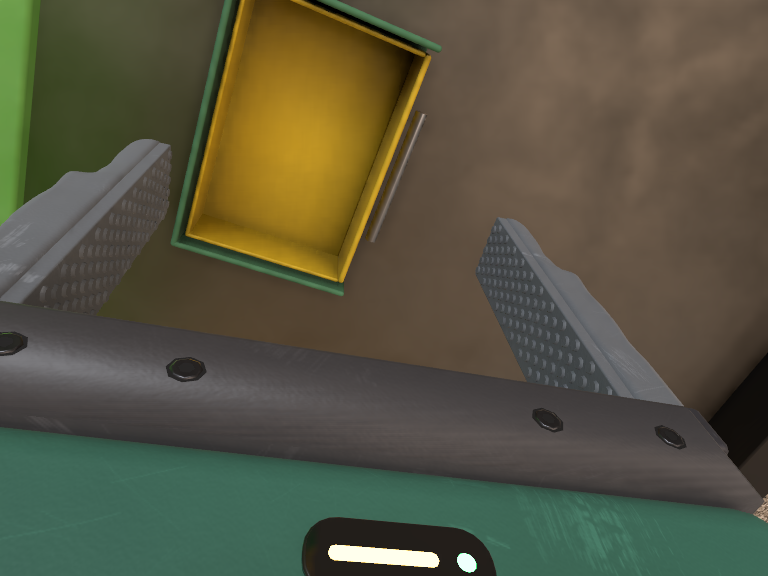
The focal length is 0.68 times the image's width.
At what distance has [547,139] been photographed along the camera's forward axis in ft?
0.945

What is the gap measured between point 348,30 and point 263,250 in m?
0.115

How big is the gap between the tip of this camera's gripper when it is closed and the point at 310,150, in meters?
0.106

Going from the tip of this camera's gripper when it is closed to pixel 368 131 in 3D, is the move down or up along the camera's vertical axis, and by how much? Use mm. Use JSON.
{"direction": "up", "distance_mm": 56}

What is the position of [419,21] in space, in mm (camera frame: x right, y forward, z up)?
(17, 256, 129)

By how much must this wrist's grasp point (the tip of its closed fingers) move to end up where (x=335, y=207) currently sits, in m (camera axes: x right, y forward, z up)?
(-0.010, 0.108, 0.019)

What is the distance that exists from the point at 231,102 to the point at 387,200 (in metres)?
0.091

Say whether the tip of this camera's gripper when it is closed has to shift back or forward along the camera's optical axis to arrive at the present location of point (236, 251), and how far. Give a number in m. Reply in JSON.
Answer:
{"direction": "forward", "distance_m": 0.086}

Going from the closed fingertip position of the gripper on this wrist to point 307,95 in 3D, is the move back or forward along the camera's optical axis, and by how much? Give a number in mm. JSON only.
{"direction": "forward", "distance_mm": 79}

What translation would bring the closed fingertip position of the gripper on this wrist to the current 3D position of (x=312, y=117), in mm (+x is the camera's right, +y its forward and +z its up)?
(-20, 85, 61)

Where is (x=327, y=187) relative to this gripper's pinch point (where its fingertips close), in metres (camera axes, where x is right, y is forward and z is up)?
(-0.014, 0.102, 0.029)

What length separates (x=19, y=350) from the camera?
0.062 m

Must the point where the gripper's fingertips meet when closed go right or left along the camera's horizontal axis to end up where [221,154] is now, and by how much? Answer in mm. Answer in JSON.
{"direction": "left", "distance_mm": 68}

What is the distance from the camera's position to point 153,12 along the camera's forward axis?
0.246m

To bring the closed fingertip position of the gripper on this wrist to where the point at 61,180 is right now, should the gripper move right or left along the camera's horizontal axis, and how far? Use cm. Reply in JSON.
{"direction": "left", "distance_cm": 6.0}

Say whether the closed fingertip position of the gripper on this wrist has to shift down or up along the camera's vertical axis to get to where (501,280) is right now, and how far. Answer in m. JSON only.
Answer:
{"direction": "down", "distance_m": 0.023}

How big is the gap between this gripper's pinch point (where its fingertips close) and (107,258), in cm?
7.9

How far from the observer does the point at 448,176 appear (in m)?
0.294

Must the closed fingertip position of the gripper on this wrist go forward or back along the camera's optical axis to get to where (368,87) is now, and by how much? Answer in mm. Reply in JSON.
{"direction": "forward", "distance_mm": 80}

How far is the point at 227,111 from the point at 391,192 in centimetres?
9.1
